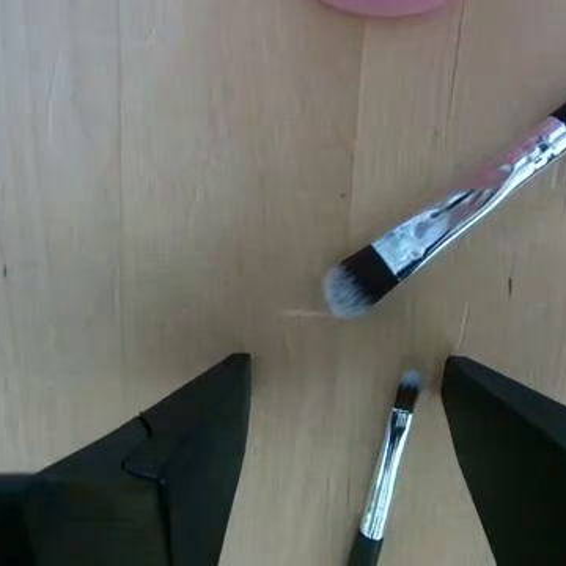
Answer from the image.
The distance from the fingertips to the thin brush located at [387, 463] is 2.0 centimetres.
